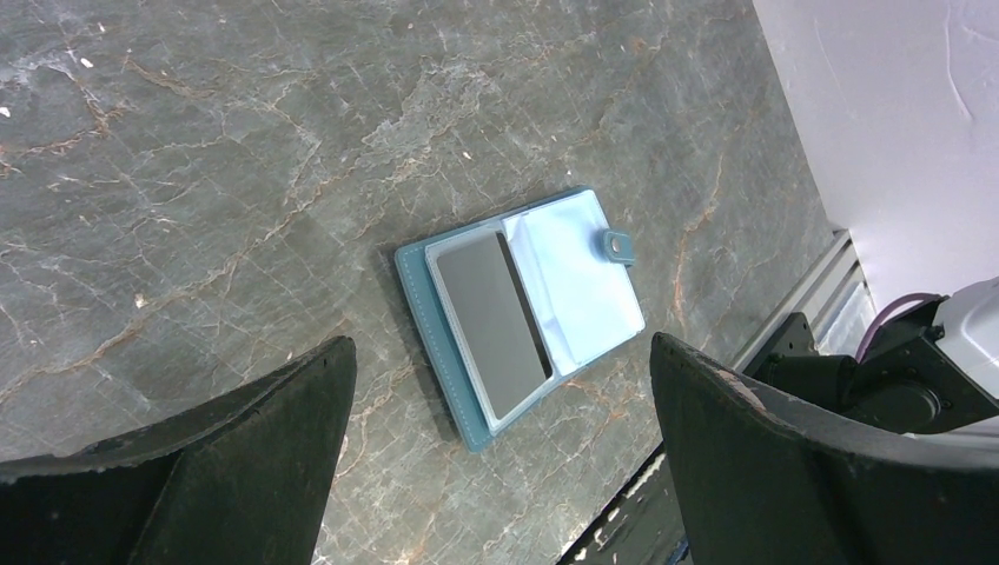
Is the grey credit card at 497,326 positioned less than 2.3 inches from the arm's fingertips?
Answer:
No
